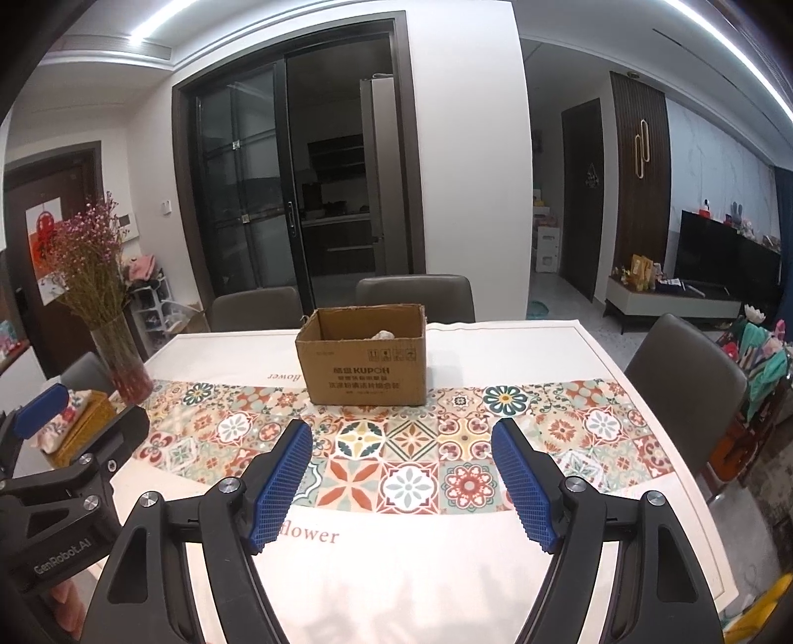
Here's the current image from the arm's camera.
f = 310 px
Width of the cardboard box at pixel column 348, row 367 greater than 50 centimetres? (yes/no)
No
